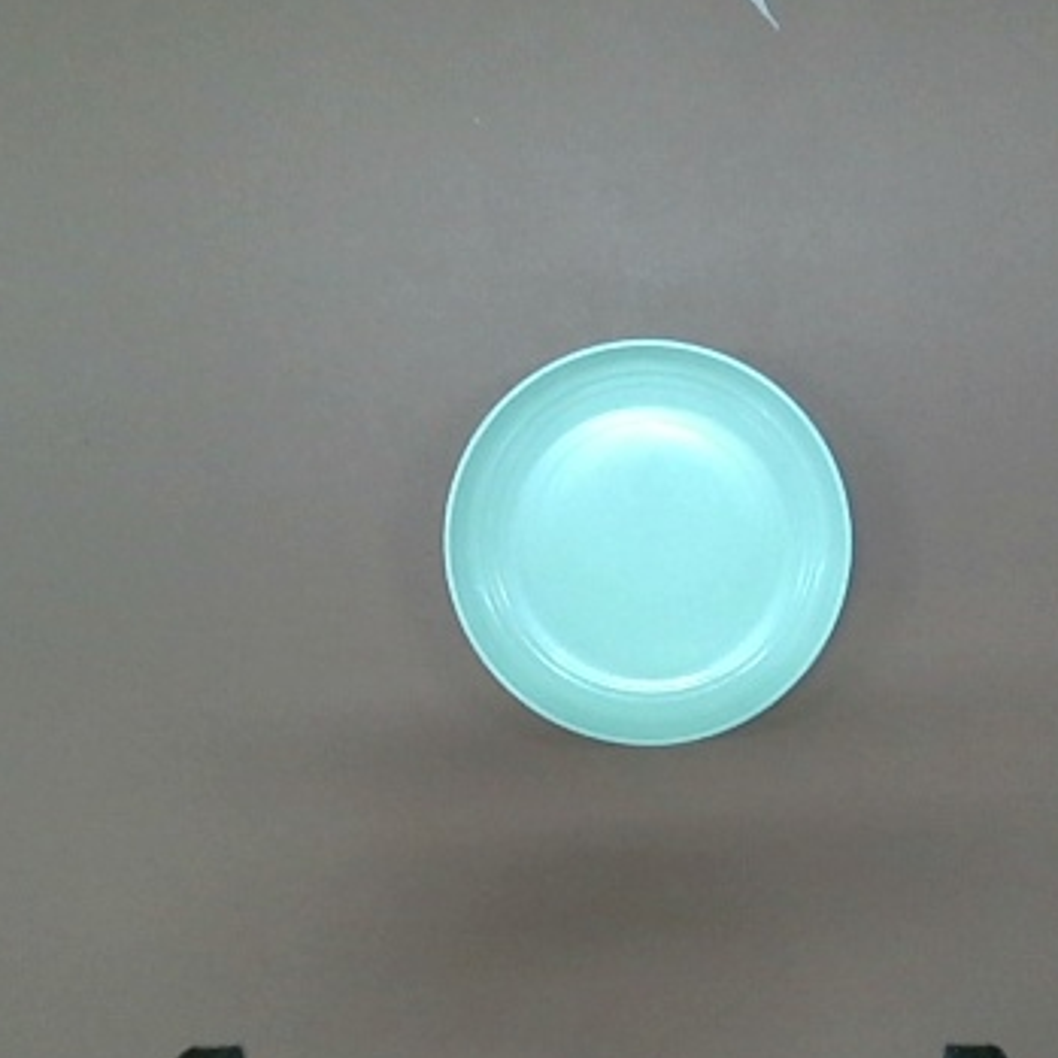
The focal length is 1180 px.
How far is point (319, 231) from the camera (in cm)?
57.0
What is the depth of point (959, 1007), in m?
0.634
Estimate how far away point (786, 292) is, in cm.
57.5
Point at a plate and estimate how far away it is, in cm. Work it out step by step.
Pixel: (647, 541)
Opposite edges: (447, 542), (850, 542)
Size in pixels = 850 - 447 = 403 px
Real size ≈ 19.6 cm
Depth = focal length * real size / size in pixels = 1180 * 19.6 / 403 = 57.4 cm
